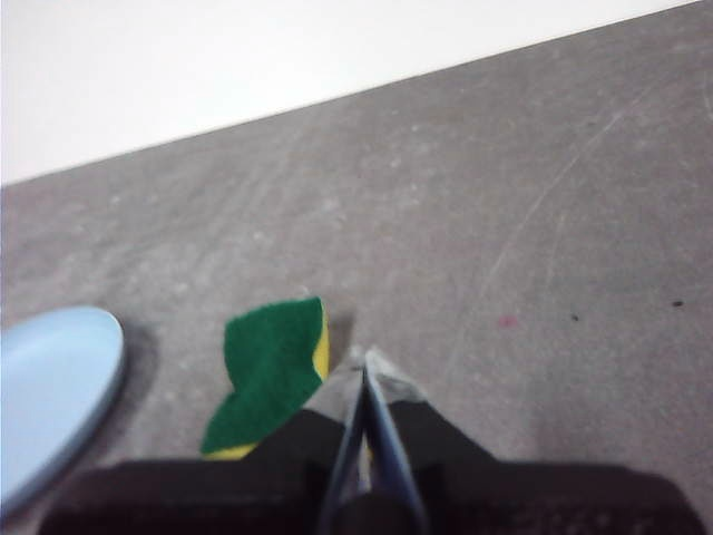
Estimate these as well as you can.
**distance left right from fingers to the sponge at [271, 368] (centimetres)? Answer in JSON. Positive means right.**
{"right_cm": -5.2}

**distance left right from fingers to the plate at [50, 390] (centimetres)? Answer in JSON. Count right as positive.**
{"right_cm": -23.5}

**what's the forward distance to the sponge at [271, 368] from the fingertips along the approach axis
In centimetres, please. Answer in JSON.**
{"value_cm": 12.6}

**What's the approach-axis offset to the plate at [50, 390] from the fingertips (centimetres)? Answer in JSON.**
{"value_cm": 20.3}

